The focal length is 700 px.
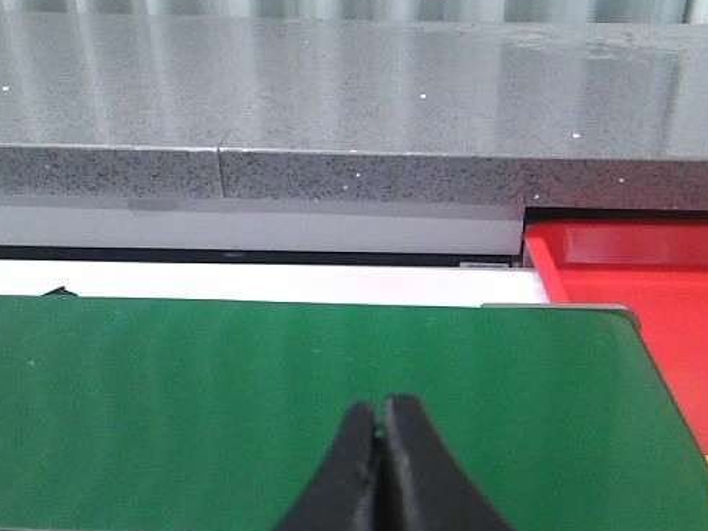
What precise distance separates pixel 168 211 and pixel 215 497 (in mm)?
329

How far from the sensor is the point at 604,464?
261 millimetres

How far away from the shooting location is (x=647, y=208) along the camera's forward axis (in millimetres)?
502

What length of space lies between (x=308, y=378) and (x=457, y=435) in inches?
2.79

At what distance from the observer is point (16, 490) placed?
10.06 inches

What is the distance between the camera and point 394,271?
54.3 cm

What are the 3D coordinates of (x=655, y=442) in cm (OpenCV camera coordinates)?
(11.6, 6.8, 27.1)

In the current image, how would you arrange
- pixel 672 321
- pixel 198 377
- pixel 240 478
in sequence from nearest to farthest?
pixel 240 478
pixel 198 377
pixel 672 321

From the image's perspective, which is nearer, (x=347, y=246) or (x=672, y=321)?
(x=672, y=321)

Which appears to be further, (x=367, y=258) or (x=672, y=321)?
(x=367, y=258)

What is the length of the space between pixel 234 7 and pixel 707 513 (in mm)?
880

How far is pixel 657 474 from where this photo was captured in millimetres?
257

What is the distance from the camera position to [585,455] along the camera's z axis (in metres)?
0.265

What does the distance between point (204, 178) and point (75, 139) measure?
0.098 metres

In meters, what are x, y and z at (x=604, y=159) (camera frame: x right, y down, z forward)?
(0.174, -0.074, 0.488)

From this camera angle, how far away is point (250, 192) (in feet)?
1.697

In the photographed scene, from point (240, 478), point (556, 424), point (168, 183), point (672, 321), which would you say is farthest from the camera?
point (168, 183)

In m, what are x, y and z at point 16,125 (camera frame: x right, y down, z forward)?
(-0.258, -0.107, 0.551)

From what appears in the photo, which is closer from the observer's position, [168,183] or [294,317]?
[294,317]

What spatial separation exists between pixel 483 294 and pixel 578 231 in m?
0.087

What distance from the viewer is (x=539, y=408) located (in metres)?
0.289

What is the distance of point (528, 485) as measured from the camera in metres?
0.252

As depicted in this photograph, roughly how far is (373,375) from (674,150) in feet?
1.046
